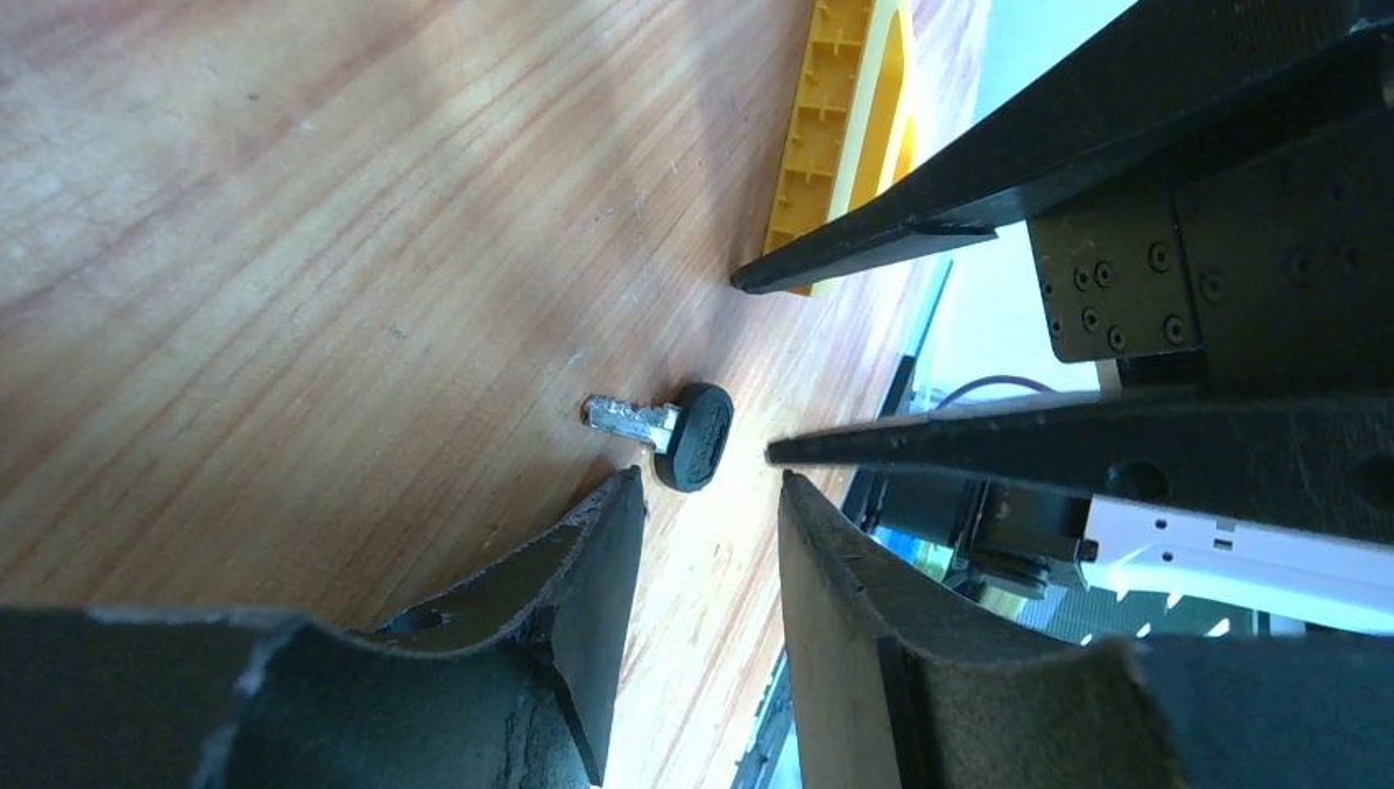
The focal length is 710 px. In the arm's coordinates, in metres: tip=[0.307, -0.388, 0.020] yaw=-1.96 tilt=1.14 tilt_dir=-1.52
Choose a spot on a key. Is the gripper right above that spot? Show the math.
Key: at (684, 428)
Going straight down, the gripper lands at: (650, 468)
Gap right in the image ≈ 0.011 m
Gap up in the image ≈ 0.005 m
Image right, in the arm's axes = (cos(yaw), sin(yaw)) = (cos(-1.96), sin(-1.96)) = (-0.379, -0.925)
Image up, in the arm's axes = (-sin(yaw), cos(yaw)) = (0.925, -0.379)
Move = gap right × image right + gap up × image up = 0.011 × (-0.379, -0.925) + 0.005 × (0.925, -0.379) = (0.000, -0.012) m
Goal = tip + move = (0.307, -0.388) + (0.000, -0.012) = (0.307, -0.400) m
Length of the move = √(0.000² + (-0.012)²) = 0.012 m
Lined up (within 0.02 m)? 0.012 < 0.02, so yes
